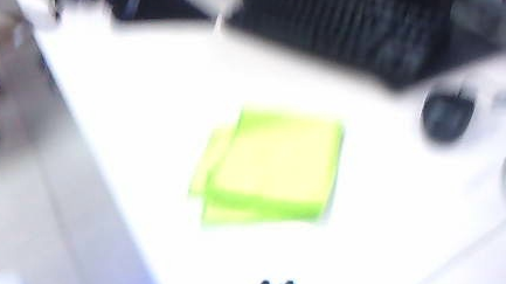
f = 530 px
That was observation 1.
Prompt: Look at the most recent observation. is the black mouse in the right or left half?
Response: Right

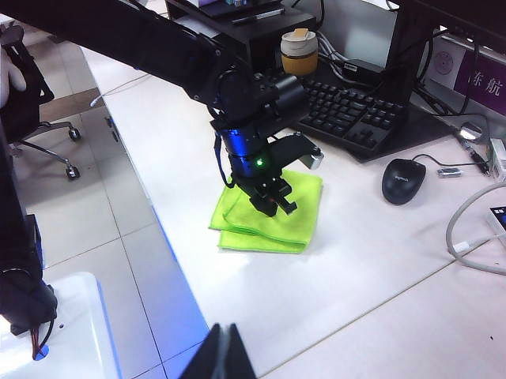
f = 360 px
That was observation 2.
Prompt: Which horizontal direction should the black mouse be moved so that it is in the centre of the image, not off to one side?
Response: Left

